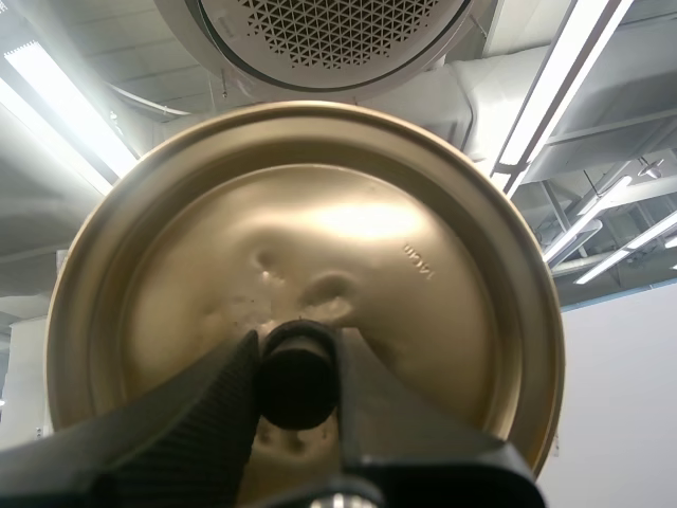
Does the point at (590, 267) appear deeper in the image than the point at (346, 18)?
(1) No
(2) Yes
2

what depth is the point at (479, 74) at
(1) 432 cm
(2) 218 cm
2

Is the point at (364, 52) or the point at (24, 249) the nearer one?
(1) the point at (24, 249)
(2) the point at (364, 52)
2

Calculate the distance from the point at (24, 249) to the point at (593, 229).
(1) 522 cm
(2) 111 cm
(3) 51 cm
(4) 241 cm
1

i need the depth for the point at (593, 229)
(1) 216 cm
(2) 433 cm
2

i need the depth for the point at (410, 94)
(1) 461 cm
(2) 214 cm
2

